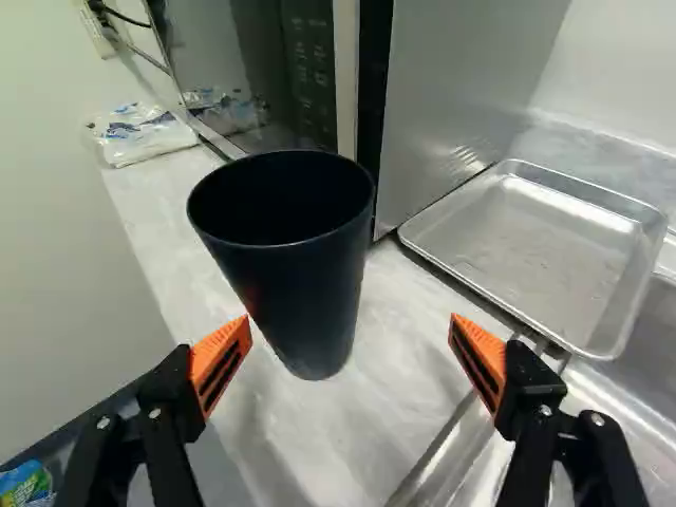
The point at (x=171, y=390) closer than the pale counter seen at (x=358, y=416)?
Yes.

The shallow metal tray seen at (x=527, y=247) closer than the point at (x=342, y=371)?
No.

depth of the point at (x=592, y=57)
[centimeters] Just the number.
34.9

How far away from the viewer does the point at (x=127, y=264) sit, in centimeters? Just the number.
75.8

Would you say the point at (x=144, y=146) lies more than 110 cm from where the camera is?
No.

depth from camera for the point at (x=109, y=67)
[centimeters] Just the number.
49.7

